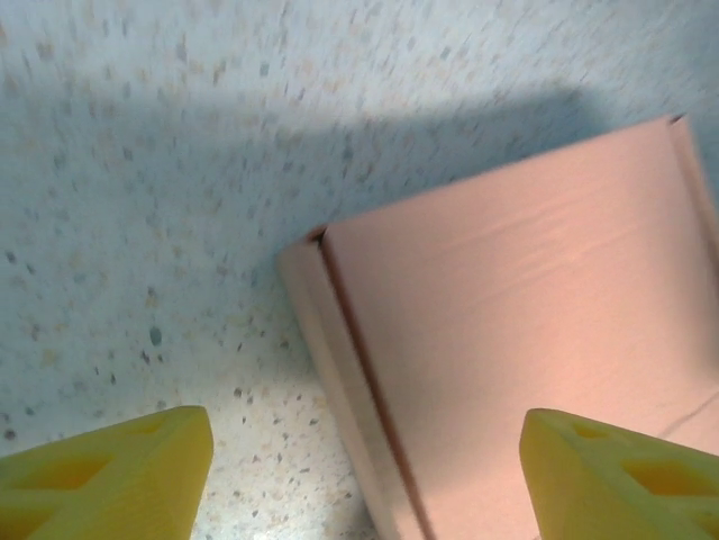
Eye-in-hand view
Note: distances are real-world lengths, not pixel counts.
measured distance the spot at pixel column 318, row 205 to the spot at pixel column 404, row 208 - 4.4 cm
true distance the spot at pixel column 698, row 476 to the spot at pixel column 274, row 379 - 10.7 cm
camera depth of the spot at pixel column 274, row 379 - 13.8 cm
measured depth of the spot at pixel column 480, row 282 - 12.1 cm
